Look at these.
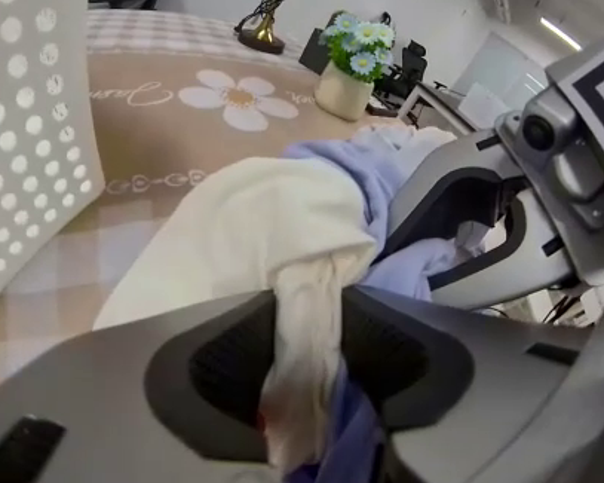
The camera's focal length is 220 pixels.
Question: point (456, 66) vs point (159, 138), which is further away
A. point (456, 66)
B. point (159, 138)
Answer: A.

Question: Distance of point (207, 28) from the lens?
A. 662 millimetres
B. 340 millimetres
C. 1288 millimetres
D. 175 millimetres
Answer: B.

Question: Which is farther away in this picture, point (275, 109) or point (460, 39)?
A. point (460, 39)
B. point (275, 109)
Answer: A.

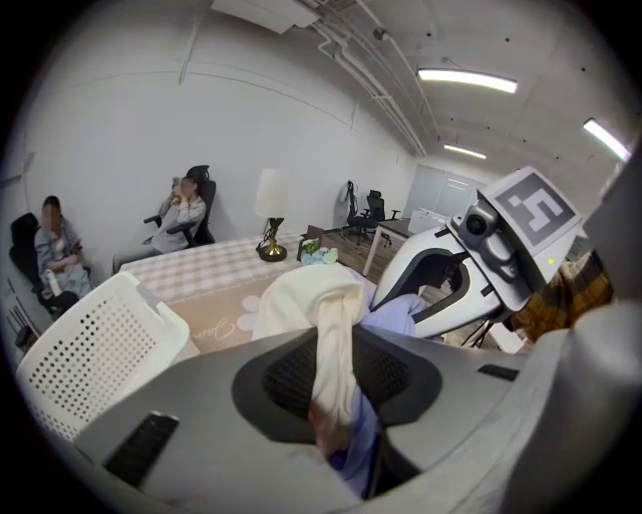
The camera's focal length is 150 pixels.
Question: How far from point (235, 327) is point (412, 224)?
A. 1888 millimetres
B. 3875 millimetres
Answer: A.

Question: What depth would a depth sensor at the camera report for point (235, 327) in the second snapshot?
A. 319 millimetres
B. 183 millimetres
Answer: A.

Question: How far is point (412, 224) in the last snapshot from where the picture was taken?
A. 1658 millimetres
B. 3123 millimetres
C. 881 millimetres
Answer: A.

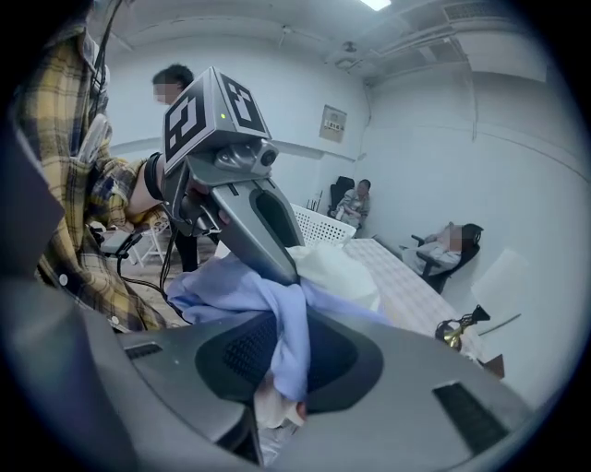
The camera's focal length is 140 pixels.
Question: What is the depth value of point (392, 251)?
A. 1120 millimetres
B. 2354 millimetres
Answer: A.

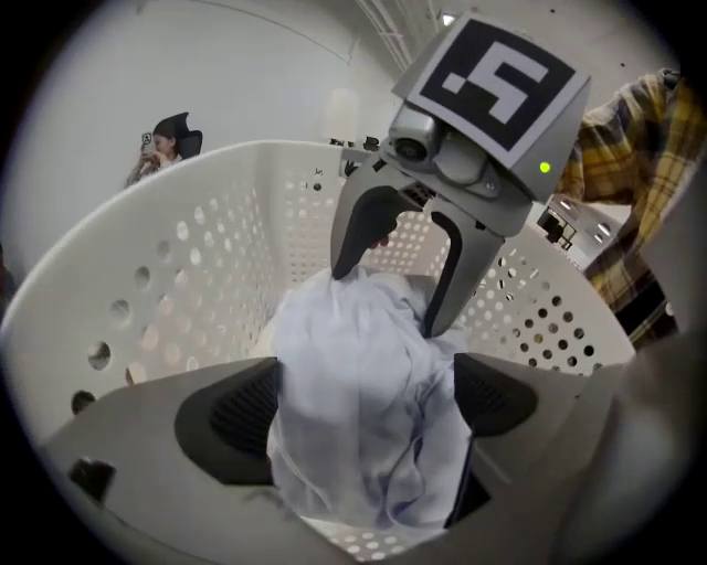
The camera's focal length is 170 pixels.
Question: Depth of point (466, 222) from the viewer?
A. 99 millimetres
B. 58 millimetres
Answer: A.

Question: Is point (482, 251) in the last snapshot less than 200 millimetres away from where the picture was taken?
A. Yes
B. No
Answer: A.

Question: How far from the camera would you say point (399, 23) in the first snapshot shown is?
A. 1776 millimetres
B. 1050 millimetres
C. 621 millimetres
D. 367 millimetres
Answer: A.

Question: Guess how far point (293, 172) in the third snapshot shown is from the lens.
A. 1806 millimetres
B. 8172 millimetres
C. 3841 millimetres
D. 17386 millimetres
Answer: A.

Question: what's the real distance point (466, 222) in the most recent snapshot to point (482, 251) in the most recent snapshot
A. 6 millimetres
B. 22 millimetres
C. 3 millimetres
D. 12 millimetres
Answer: B.

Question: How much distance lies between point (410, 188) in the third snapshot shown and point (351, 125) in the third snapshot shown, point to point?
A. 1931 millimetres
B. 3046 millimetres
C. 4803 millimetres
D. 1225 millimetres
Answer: D.

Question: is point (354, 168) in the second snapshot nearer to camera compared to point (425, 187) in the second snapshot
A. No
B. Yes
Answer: B.

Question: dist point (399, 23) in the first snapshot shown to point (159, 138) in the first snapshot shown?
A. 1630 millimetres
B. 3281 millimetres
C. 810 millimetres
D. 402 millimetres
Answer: B.

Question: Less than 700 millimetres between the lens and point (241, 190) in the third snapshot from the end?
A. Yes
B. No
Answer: B.

